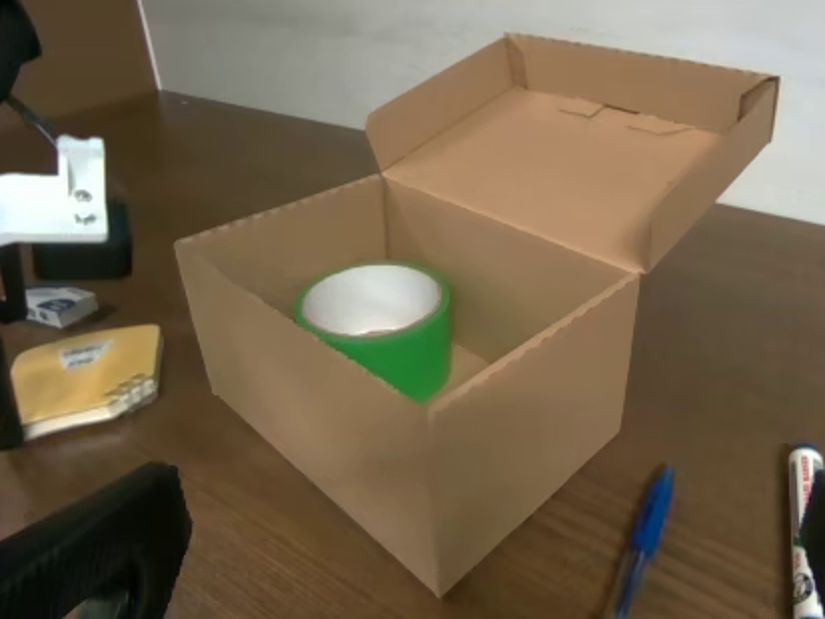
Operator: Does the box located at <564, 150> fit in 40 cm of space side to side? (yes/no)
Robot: Yes.
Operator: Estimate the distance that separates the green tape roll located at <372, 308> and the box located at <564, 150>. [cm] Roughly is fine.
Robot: 15
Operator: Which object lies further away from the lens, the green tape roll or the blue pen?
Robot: green tape roll
